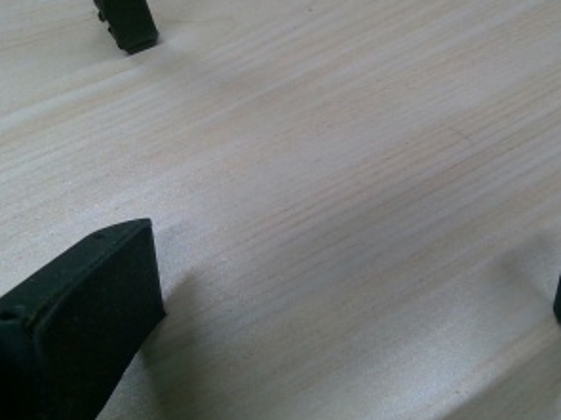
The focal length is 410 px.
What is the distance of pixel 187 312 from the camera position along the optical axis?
0.330 ft

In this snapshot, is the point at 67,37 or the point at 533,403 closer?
the point at 533,403

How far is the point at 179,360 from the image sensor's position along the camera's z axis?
3.78 inches

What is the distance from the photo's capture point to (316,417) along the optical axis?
0.088 m

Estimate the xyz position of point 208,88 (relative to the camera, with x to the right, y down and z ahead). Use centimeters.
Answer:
(-2.2, -3.8, 13.1)

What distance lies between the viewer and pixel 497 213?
104mm

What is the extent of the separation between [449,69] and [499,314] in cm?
7.8

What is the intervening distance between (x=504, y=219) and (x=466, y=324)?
0.100ft

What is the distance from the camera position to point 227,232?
0.357 feet

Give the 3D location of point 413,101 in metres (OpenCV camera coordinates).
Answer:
(0.041, -0.033, 0.123)

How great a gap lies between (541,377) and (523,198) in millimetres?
46

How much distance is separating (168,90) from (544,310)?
122 millimetres

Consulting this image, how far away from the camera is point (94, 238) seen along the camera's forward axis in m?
0.079

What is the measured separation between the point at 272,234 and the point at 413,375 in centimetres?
4.8

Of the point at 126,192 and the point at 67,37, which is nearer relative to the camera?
the point at 126,192

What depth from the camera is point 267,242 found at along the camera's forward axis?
10.7cm

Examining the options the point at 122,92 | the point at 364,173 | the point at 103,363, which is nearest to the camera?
the point at 103,363

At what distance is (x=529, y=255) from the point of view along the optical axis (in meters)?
0.098

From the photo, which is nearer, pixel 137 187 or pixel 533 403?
pixel 533 403

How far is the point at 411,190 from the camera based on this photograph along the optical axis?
0.109 m

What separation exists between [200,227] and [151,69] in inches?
2.34

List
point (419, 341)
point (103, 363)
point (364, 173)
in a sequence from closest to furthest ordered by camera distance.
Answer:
point (103, 363), point (419, 341), point (364, 173)

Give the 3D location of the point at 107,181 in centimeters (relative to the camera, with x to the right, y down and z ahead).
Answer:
(-4.7, -0.8, 11.9)
